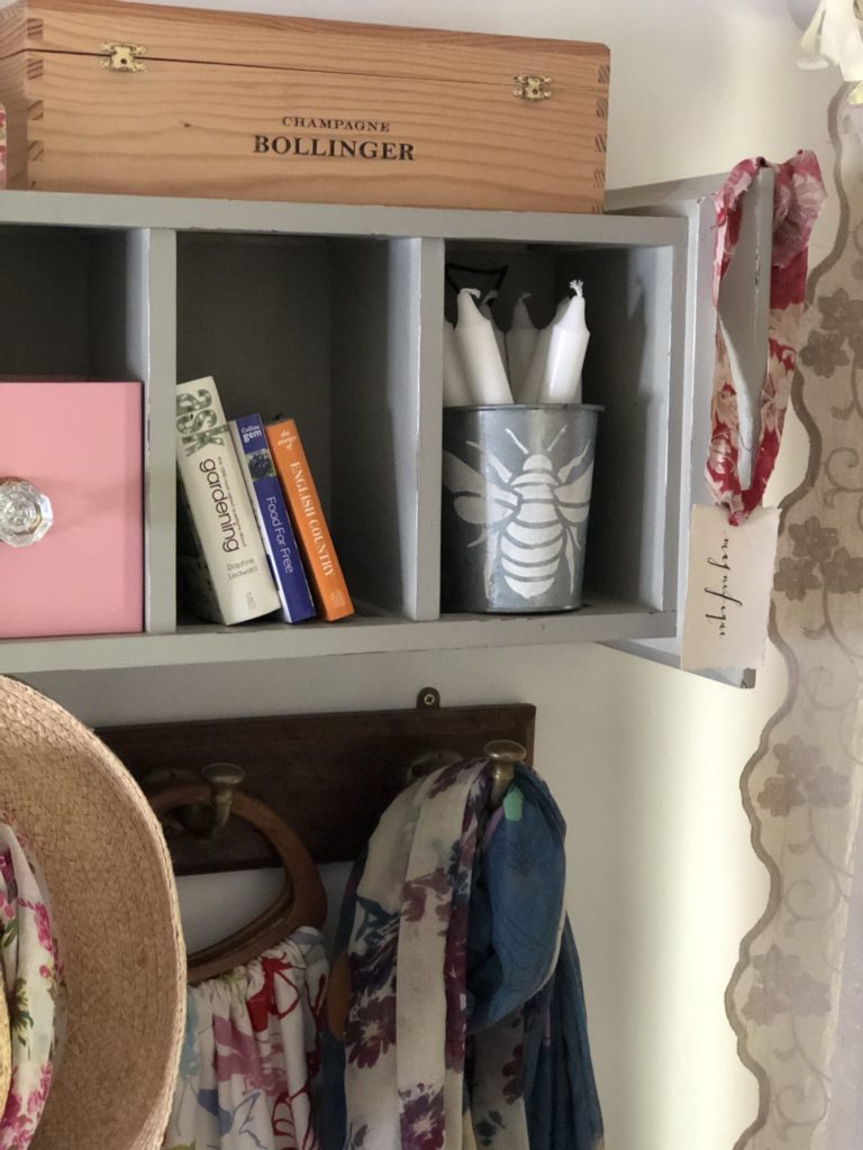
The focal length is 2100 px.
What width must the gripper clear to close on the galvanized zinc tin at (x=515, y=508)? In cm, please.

9.6 centimeters, roughly.

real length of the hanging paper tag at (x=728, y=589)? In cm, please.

About 10.9 centimeters, I think.

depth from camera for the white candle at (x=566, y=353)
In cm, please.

Maybe 139.9 centimeters.

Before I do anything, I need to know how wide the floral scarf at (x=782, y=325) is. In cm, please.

I'd estimate 5.2 centimeters.

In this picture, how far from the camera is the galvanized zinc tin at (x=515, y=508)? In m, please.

1.388 meters.

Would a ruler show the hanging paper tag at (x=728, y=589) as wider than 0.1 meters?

No.

